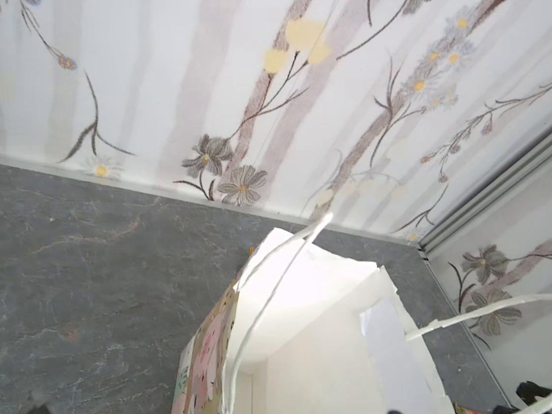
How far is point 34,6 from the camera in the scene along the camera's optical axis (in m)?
0.396

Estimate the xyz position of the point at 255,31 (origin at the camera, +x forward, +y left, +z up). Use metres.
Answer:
(0.517, 0.035, 0.245)

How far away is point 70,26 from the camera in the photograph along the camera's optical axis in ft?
1.394

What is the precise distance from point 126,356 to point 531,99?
878 mm

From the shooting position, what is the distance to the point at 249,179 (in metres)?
0.701

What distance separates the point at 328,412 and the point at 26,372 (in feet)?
1.093

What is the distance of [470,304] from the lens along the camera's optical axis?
36.05 inches

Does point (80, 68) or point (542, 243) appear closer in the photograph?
point (80, 68)

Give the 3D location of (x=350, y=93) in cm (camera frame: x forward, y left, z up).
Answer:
(64.2, -12.5, 18.7)

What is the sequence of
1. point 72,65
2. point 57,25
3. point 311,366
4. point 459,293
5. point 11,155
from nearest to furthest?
point 311,366 < point 57,25 < point 72,65 < point 11,155 < point 459,293

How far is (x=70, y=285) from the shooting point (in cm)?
40.5

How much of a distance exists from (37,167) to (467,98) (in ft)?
2.661

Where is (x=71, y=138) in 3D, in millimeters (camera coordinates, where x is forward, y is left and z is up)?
(522, 352, 112)

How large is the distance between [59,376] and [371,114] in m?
0.655

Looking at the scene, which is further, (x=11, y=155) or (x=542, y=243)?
(x=542, y=243)

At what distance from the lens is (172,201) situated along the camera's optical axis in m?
0.612

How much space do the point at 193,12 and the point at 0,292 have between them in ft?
1.437

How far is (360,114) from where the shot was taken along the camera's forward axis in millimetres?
680

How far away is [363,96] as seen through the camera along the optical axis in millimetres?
656

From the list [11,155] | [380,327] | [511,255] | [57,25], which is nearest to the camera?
[380,327]

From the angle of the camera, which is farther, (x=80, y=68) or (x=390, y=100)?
(x=390, y=100)

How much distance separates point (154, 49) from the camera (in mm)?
483

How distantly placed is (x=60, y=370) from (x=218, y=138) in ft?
1.424
